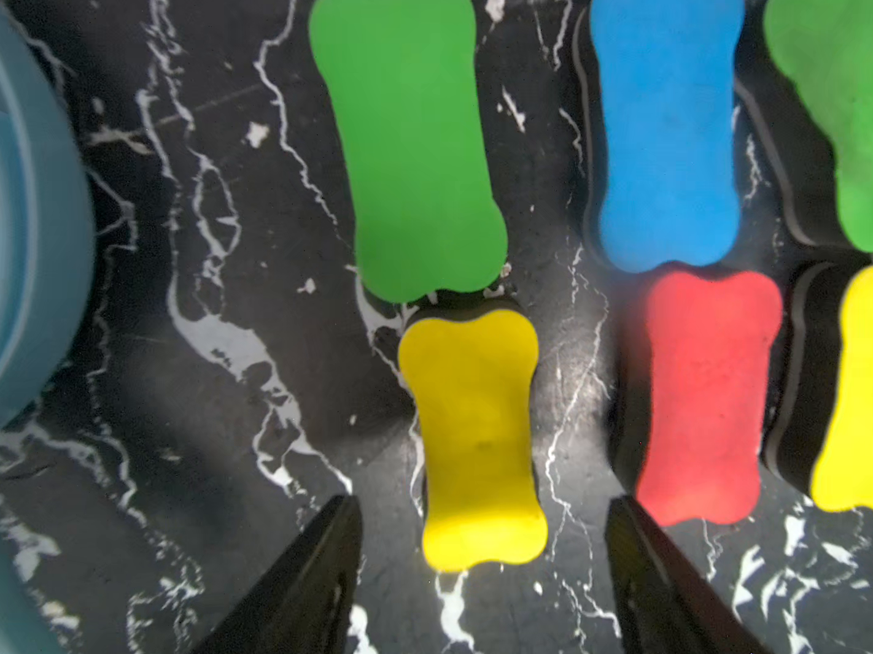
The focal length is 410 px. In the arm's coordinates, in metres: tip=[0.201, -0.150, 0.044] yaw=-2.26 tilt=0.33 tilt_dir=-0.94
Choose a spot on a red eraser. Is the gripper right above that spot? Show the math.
Red eraser: at (714, 323)
Spot straight below the gripper: (481, 468)
Error right in the image ~ 0.064 m
Error up in the image ~ 0.039 m
Image right, in the arm's axes = (cos(yaw), sin(yaw)) = (cos(-2.26), sin(-2.26)) = (-0.636, -0.772)
Image up, in the arm's axes = (-sin(yaw), cos(yaw)) = (0.772, -0.636)
Move = error right * image right + error up * image up = 0.064 * (-0.636, -0.772) + 0.039 * (0.772, -0.636) = (-0.011, -0.074) m
New position = tip + move = (0.201, -0.150) + (-0.011, -0.074) = (0.190, -0.224) m
Distance to move = sqrt((-0.011)**2 + (-0.074)**2) = 0.075 m
Lined up (within 0.02 m)? 0.075 >= 0.02, so no
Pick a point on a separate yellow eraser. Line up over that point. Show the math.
Separate yellow eraser: at (468, 361)
Spot straight below the gripper: (481, 468)
Error right in the image ~ -0.003 m
Error up in the image ~ 0.029 m
Image right, in the arm's axes = (cos(yaw), sin(yaw)) = (cos(-2.26), sin(-2.26)) = (-0.636, -0.772)
Image up, in the arm's axes = (-sin(yaw), cos(yaw)) = (0.772, -0.636)
Move = error right * image right + error up * image up = -0.003 * (-0.636, -0.772) + 0.029 * (0.772, -0.636) = (0.024, -0.016) m
New position = tip + move = (0.201, -0.150) + (0.024, -0.016) = (0.225, -0.166) m
Distance to move = sqrt(0.024**2 + (-0.016)**2) = 0.029 m
Lined up to begin with (within 0.02 m)? 0.029 >= 0.02, so no
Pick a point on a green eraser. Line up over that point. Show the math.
Green eraser: at (390, 34)
Spot straight below the gripper: (481, 468)
Error right in the image ~ -0.020 m
Error up in the image ~ 0.105 m
Image right, in the arm's axes = (cos(yaw), sin(yaw)) = (cos(-2.26), sin(-2.26)) = (-0.636, -0.772)
Image up, in the arm's axes = (-sin(yaw), cos(yaw)) = (0.772, -0.636)
Move = error right * image right + error up * image up = -0.020 * (-0.636, -0.772) + 0.105 * (0.772, -0.636) = (0.094, -0.051) m
New position = tip + move = (0.201, -0.150) + (0.094, -0.051) = (0.295, -0.201) m
Distance to move = sqrt(0.094**2 + (-0.051)**2) = 0.107 m
Lined up to begin with (within 0.02 m)? 0.107 >= 0.02, so no
